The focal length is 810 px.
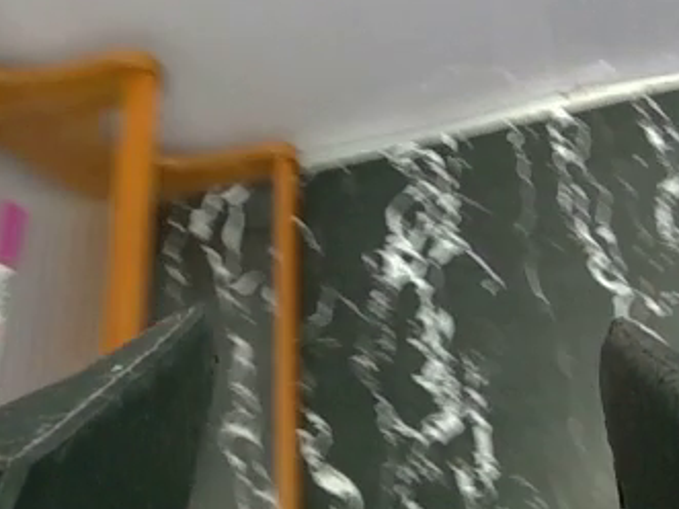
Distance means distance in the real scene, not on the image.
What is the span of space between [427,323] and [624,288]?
134 millimetres

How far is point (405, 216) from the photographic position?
0.581m

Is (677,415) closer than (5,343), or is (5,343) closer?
(677,415)

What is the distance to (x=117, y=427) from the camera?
106 millimetres

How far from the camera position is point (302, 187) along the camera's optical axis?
61.4 cm

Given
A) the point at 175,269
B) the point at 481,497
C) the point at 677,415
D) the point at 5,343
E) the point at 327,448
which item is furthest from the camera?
the point at 175,269

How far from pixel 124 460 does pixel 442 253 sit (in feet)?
1.531

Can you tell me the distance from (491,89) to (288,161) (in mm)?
159

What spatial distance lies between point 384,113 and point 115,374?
49.8 centimetres

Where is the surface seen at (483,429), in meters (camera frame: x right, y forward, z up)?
(0.093, 0.516, -0.113)

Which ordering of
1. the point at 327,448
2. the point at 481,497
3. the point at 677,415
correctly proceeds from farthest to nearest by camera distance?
the point at 327,448 → the point at 481,497 → the point at 677,415

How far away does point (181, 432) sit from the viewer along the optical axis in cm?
13.3

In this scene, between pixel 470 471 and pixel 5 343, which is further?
pixel 470 471

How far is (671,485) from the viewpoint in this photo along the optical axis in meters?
0.104

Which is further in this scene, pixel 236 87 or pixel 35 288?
pixel 236 87

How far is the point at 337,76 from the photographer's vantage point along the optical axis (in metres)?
0.555

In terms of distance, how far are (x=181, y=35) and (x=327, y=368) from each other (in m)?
0.239

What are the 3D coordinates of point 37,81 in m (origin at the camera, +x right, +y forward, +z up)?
(-0.186, 0.513, 0.108)

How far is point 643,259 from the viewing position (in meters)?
0.519

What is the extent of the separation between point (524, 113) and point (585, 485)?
0.262 metres

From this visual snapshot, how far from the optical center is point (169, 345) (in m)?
0.128

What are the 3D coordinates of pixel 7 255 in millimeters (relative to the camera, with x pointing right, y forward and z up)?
(-193, 487, 0)

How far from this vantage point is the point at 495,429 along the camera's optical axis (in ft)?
1.686
